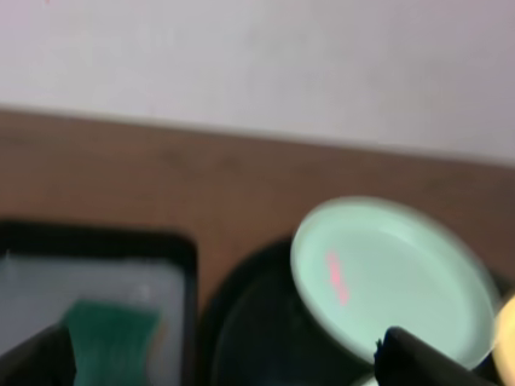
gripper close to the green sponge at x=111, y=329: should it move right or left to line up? left
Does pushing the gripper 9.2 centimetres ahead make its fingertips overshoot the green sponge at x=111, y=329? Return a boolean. false
